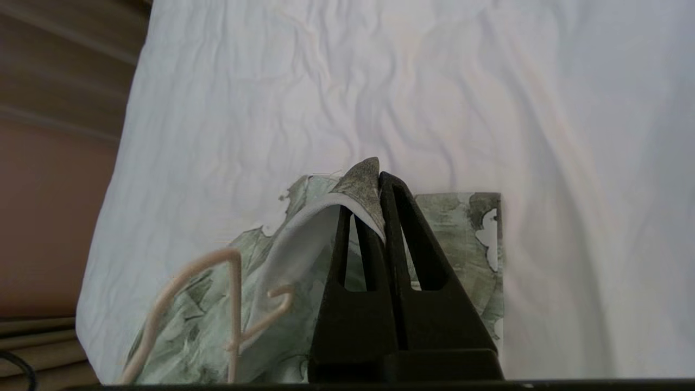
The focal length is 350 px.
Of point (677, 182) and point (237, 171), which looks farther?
point (237, 171)

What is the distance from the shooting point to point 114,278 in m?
0.679

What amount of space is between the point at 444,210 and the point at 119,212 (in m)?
0.684

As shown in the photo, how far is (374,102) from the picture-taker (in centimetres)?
36.9

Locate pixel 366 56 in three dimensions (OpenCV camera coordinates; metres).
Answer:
(0.018, -0.148, 0.368)

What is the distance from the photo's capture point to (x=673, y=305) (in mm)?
210

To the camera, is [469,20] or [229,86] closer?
[469,20]

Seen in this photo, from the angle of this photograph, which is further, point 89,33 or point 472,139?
point 89,33

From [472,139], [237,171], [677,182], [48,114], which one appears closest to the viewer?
[677,182]

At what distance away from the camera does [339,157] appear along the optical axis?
40.1cm

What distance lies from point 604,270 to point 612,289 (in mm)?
13

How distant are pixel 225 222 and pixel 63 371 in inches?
44.20

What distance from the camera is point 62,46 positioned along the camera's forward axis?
3.437ft

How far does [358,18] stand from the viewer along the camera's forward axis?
37.9 centimetres

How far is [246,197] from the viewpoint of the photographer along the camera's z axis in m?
0.479

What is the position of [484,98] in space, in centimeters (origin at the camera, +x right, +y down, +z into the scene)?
(11.5, -8.4, 29.7)

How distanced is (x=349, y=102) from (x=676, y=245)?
0.302m

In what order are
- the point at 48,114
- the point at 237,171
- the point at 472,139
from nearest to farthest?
the point at 472,139, the point at 237,171, the point at 48,114

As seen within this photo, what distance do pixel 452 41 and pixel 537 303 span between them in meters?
0.232

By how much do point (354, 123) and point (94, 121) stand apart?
114.7 centimetres

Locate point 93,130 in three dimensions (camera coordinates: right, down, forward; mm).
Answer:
(-851, -220, 1156)

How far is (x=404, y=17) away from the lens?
1.125 ft

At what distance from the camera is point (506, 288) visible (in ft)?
0.895
